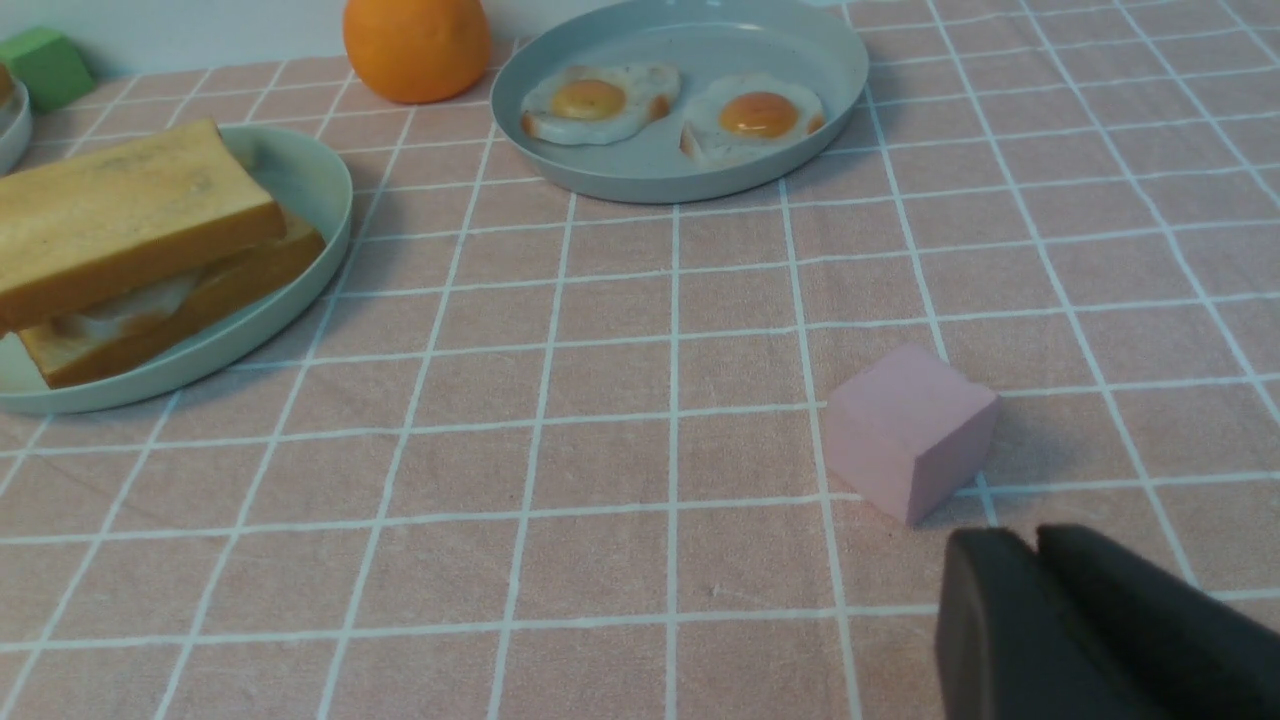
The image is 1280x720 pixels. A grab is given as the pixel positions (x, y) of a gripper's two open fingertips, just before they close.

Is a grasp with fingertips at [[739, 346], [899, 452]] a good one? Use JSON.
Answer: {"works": false, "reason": "finger_hits_object"}

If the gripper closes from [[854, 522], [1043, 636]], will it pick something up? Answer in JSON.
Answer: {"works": false, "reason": "slips"}

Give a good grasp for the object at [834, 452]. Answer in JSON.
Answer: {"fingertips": [[794, 419], [990, 538]]}

